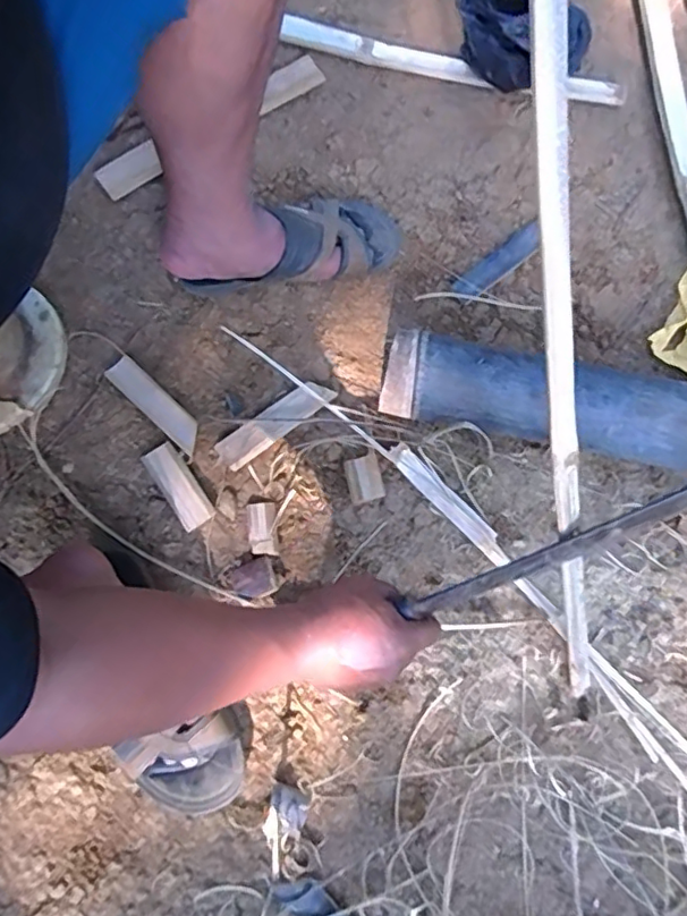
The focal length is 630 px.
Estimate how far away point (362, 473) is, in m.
0.698
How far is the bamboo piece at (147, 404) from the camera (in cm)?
71.8
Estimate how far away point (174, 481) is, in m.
0.694
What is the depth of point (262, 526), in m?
0.681
